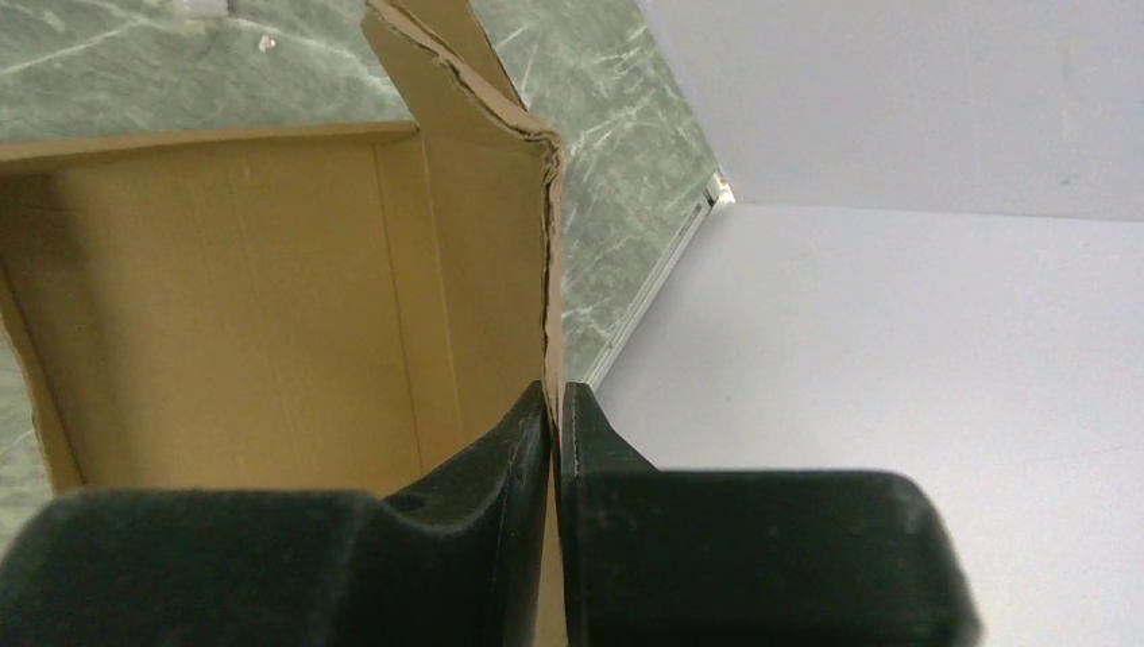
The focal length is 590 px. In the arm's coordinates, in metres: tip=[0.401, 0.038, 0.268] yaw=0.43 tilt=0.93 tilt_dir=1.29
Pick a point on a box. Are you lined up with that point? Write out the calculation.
Box: pixel (279, 286)
Going straight down, the gripper lands at: (281, 281)
Gap right in the picture ≈ 0.000 m
Gap up in the picture ≈ -0.003 m
Picture right, in the arm's axes = (cos(yaw), sin(yaw)) = (cos(0.43), sin(0.43)) = (0.909, 0.417)
Picture up, in the arm's axes = (-sin(yaw), cos(yaw)) = (-0.417, 0.909)
Move = gap right × picture right + gap up × picture up = 0.000 × (0.909, 0.417) + (-0.003) × (-0.417, 0.909) = (0.001, -0.003) m
Goal = tip + move = (0.401, 0.038) + (0.001, -0.003) = (0.402, 0.035) m
Distance to move = √(0.001² + (-0.003)²) = 0.003 m
Lined up (within 0.02 m)? 0.003 < 0.02, so yes
